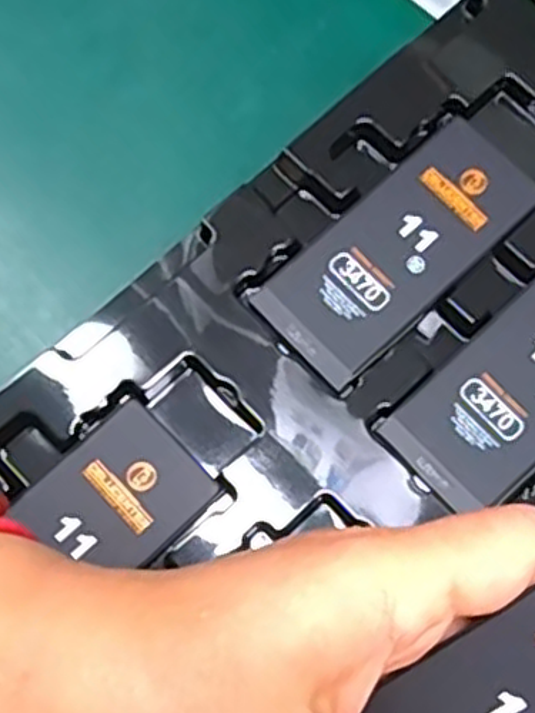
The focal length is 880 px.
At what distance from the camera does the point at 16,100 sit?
0.38 meters

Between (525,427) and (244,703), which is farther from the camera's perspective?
(525,427)

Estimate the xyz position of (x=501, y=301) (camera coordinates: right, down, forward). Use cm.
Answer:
(7.7, -1.8, 28.7)

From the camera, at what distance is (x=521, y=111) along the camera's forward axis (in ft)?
1.01

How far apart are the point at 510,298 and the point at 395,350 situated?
0.04 m

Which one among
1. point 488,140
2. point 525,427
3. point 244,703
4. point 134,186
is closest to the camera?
point 244,703

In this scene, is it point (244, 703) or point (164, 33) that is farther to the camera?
point (164, 33)

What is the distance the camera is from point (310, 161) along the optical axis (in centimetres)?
30.5

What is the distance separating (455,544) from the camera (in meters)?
0.18

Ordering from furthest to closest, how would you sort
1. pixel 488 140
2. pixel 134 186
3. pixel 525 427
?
pixel 134 186 → pixel 488 140 → pixel 525 427

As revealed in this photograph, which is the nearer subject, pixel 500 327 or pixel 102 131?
pixel 500 327

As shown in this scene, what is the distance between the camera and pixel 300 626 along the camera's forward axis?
0.16 meters

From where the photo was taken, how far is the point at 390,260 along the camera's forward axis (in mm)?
294

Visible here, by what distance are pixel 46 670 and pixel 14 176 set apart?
0.818 feet

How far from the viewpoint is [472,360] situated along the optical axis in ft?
0.92

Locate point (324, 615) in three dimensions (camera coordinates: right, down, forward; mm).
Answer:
(11, 50, 165)

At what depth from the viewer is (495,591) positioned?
180 millimetres

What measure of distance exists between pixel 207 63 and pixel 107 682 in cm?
28.9

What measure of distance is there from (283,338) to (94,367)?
0.06 m

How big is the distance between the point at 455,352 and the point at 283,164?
0.09 metres

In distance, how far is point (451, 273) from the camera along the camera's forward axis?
291mm

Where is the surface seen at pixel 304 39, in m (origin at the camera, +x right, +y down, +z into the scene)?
(0.016, -0.132, 0.384)

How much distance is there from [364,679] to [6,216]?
256 mm
